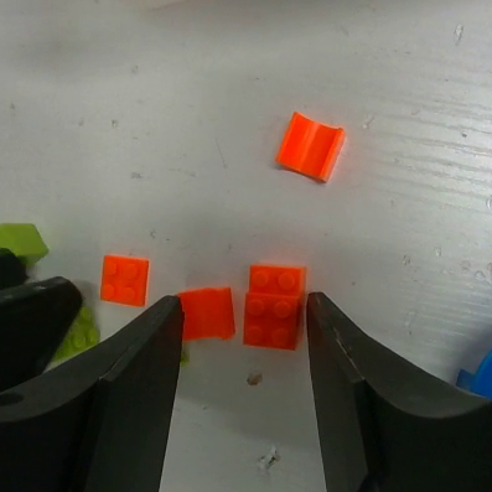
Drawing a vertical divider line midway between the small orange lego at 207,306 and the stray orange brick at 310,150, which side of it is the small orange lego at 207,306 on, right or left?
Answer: left
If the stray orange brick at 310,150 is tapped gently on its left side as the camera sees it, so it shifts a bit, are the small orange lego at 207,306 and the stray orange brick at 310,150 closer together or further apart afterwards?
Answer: further apart
